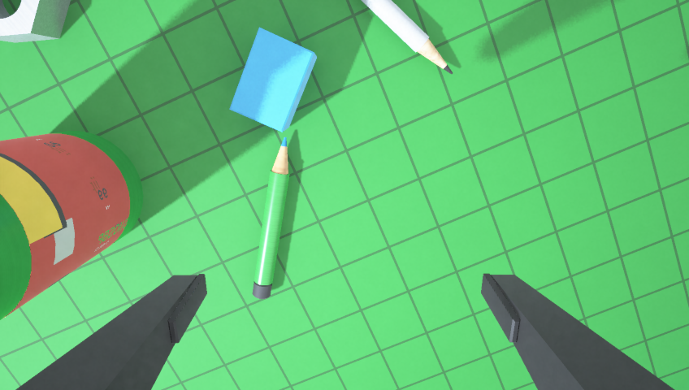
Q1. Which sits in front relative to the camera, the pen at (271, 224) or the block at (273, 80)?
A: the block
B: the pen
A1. A: the block

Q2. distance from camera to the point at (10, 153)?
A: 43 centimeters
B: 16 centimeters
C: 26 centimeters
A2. B: 16 centimeters

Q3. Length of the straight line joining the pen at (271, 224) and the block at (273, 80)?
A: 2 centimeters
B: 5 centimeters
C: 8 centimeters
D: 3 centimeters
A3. C: 8 centimeters

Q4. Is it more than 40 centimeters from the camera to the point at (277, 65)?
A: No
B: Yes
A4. A: No

